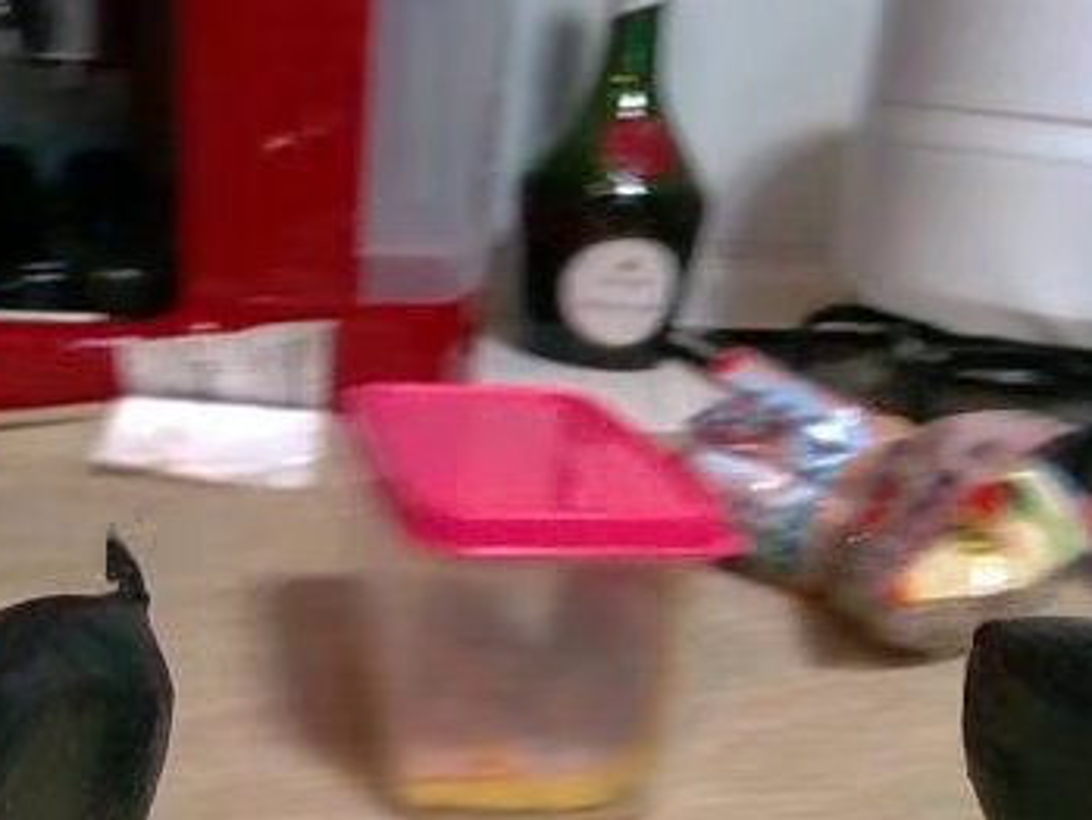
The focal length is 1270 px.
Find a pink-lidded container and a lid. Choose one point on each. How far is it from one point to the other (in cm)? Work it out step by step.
Pink-lidded container: at (536, 536), depth ≈ 21.9 cm
Lid: at (489, 474), depth ≈ 24.1 cm
Offset across the image ≈ 1.4 cm
Depth offset = 24.1 - 21.9 = 2.2 cm
Straight-line distance = √(offset across the image² + depth offset²) = √(1.4² + 2.2²) = 2.6 cm
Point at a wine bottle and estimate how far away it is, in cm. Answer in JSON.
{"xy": [614, 201], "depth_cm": 60.8}
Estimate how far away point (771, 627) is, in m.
0.342
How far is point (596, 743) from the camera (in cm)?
24.8
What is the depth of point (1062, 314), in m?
0.555
